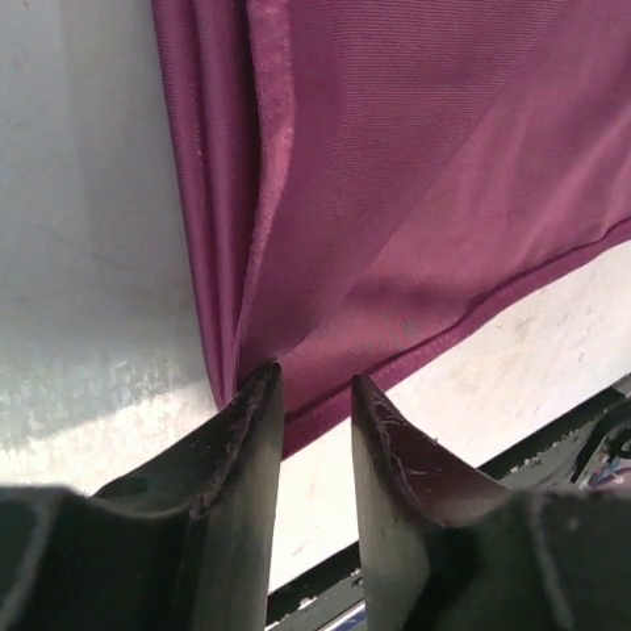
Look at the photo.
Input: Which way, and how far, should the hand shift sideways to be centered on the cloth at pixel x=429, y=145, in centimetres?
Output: Right 2.9 centimetres
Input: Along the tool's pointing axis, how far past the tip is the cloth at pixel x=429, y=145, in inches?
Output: 1.5 inches
